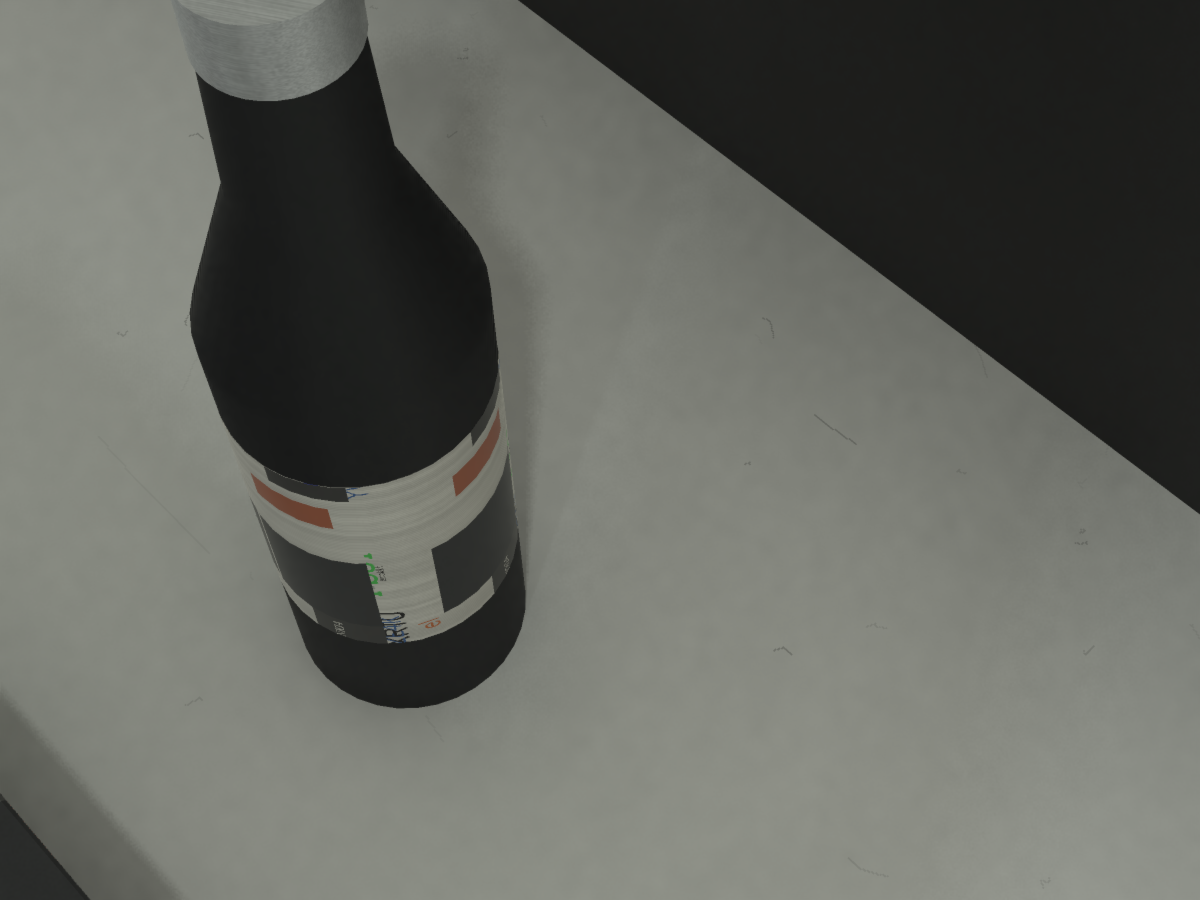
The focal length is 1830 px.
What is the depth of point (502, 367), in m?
0.52
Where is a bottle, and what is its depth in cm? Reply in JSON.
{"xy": [352, 359], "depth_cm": 34.0}
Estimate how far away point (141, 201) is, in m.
0.55
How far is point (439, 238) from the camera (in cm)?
34.4
